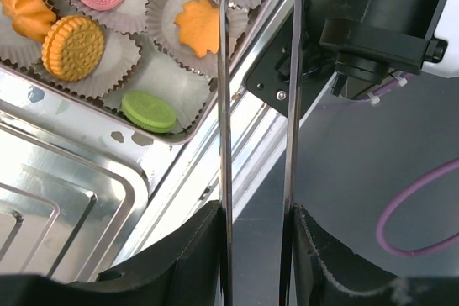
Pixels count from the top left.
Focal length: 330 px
(1) depth from camera for the orange cookie near (73, 46)
Report lengths in m.
Solution: 0.224m
(2) Jaw opening for the orange cookie near (73, 46), in m?
Solution: 0.042m
